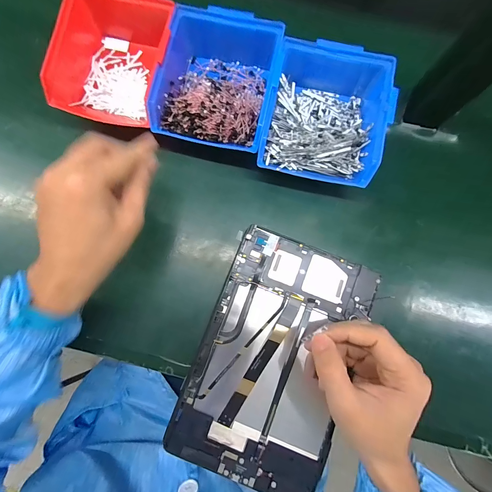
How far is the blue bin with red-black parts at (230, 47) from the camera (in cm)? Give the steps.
Edge pixels: (229, 9), (198, 143)
Actual size: about 15.5 cm
Size in pixels = sqrt((229 - 198)^2 + (143 - 9)^2) = 138 px
Focal length: about 280 px
Distance from the camera = focal length * actual size / size in pixels = 280 * 15.5 / 138 = 31.4 cm
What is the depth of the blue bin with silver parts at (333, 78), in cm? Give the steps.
Edge pixels: (345, 44), (312, 179)
Actual size: about 16.0 cm
Size in pixels = sqrt((345 - 312)^2 + (179 - 44)^2) = 139 px
Distance from the camera = focal length * actual size / size in pixels = 280 * 16.0 / 139 = 32.2 cm
